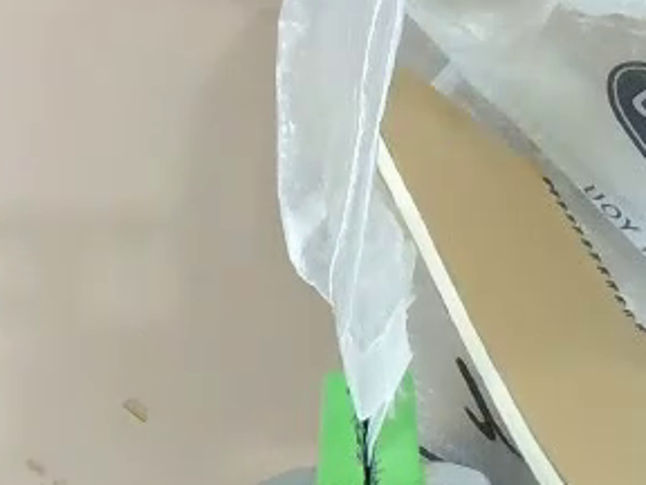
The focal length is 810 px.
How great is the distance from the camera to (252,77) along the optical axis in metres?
0.365

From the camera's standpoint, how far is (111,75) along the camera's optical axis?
0.359 m

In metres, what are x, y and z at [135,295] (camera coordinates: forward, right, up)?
(0.369, -0.086, -0.025)

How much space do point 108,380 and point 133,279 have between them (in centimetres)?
5.0

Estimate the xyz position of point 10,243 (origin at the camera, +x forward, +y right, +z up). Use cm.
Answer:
(36.2, -14.6, -0.2)

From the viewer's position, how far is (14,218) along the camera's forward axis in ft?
1.184

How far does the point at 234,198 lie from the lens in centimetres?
36.9

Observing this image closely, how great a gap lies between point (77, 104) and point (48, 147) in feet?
0.078

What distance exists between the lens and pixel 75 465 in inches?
14.68

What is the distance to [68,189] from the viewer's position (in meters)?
0.362

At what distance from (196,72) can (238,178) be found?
52mm

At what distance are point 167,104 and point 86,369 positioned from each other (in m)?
0.128

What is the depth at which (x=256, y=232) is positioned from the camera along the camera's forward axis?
37.1 centimetres

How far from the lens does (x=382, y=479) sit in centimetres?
11.8

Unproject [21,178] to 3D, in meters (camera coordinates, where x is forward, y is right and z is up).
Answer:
(0.359, -0.140, 0.028)

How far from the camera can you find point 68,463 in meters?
0.373
